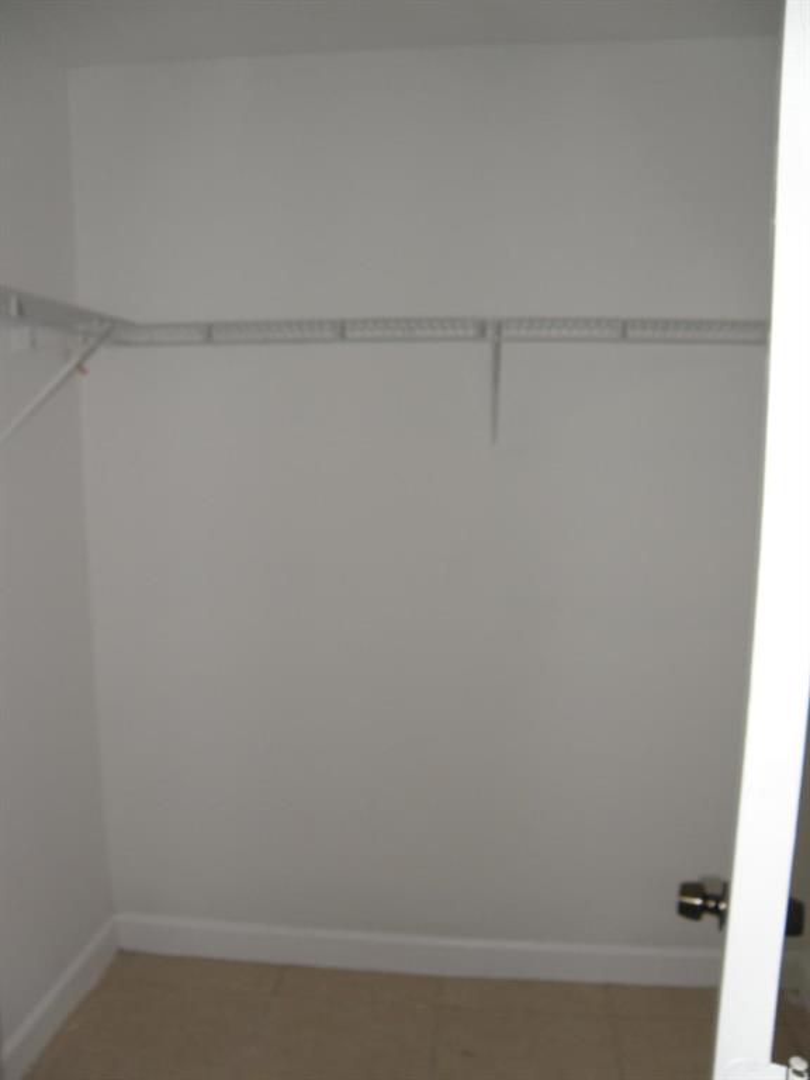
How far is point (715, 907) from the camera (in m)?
1.04
